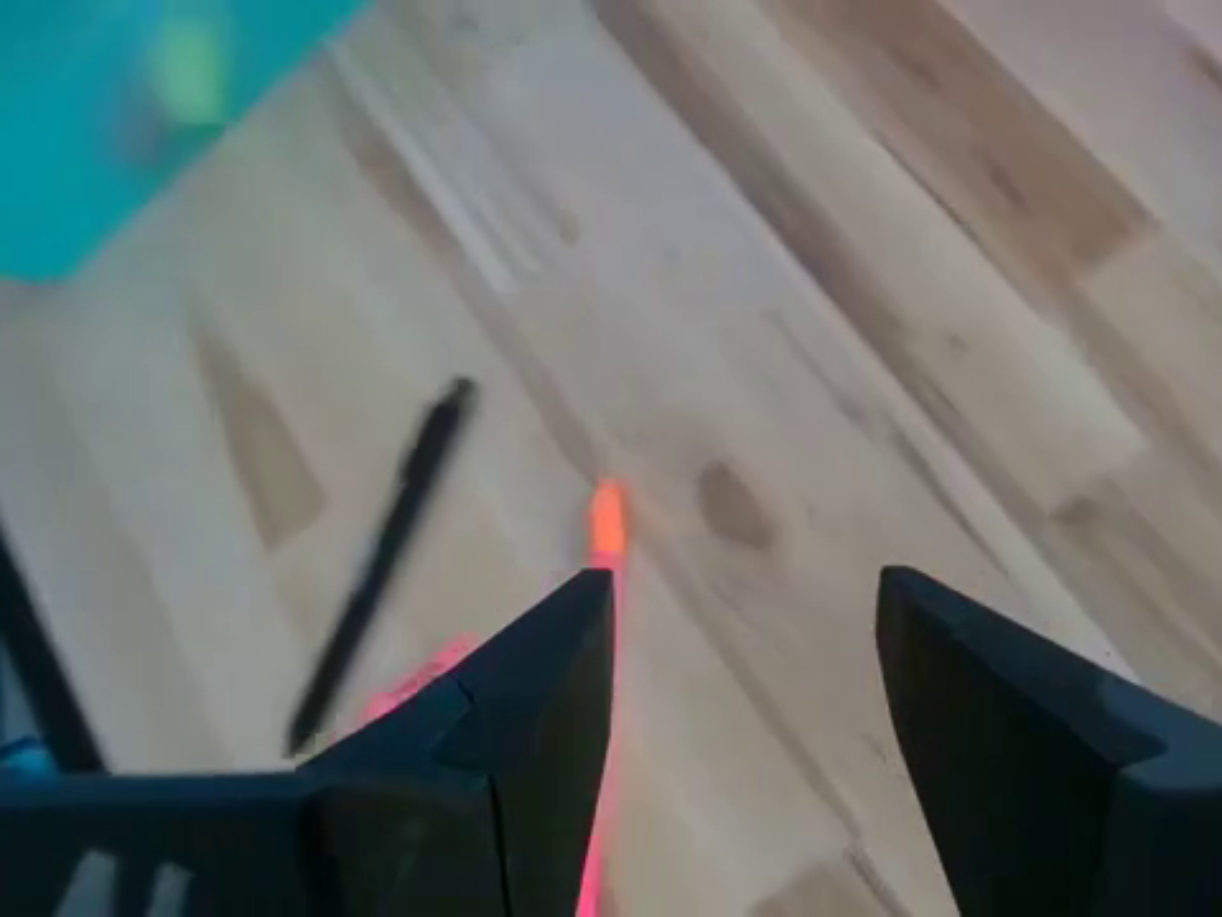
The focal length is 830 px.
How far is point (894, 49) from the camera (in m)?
0.268
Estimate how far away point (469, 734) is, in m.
0.063
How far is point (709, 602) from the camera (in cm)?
25.8
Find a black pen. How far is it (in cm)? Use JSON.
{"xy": [449, 411], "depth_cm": 28.9}
